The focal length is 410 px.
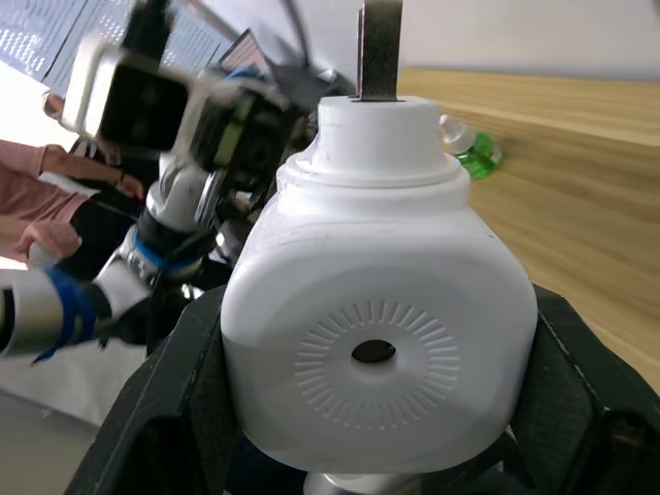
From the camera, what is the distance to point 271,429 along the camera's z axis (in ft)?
0.260

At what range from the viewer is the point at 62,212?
108.8cm

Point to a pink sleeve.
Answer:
[23,158]

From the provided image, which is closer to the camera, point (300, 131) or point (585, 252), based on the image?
point (300, 131)

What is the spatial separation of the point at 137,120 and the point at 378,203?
6.13 inches

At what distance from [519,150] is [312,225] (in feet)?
1.282

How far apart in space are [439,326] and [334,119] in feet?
0.132

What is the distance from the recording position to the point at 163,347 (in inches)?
2.74

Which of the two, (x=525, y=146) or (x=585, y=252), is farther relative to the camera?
(x=525, y=146)

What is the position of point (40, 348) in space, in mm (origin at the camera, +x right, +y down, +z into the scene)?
(-211, 74, 291)

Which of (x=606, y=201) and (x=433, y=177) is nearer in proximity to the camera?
(x=433, y=177)

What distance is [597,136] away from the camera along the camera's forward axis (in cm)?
33.7

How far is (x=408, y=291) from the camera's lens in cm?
6.8

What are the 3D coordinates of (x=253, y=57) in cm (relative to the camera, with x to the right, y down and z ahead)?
(-18.7, -46.5, 98.0)

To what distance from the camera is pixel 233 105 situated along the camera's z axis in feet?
0.616

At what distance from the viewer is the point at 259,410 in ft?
0.253

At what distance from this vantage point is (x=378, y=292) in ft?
0.222

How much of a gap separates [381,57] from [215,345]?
0.194 feet
